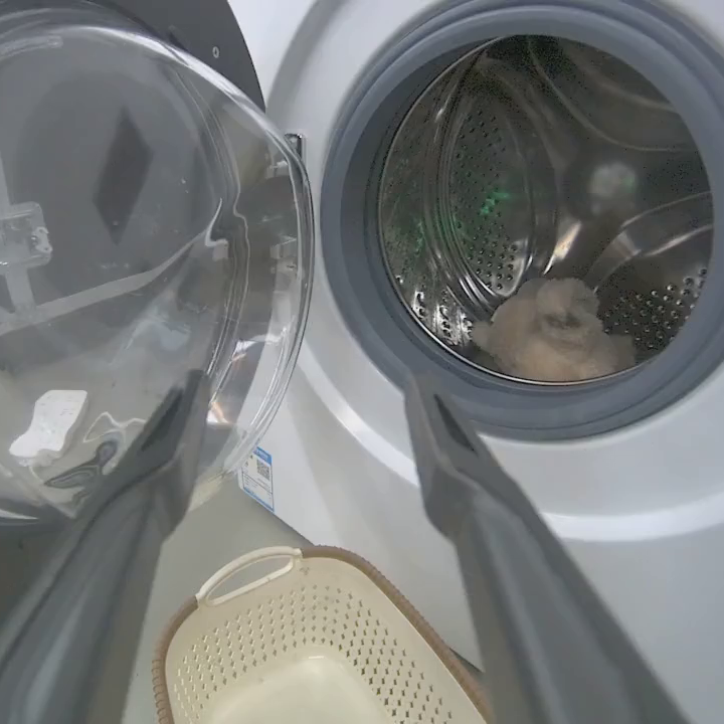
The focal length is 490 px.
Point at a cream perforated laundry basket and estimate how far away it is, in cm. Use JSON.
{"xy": [308, 647], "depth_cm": 56.8}
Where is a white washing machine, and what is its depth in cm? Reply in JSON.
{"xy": [495, 147], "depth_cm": 70.6}
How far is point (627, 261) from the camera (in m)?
0.635
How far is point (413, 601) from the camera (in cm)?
56.8
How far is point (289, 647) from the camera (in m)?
0.563
